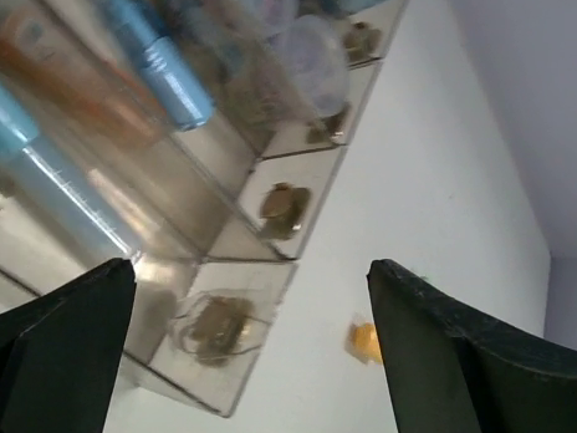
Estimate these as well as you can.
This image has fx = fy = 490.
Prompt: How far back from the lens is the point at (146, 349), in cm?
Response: 24.8 cm, roughly.

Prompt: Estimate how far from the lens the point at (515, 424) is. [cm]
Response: The depth is 6.3 cm.

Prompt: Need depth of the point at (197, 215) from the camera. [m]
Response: It's about 0.277 m away.

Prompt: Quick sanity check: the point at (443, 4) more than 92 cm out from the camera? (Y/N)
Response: N

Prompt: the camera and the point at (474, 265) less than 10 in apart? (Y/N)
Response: N

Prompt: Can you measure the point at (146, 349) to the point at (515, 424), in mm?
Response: Best guess: 216 mm.

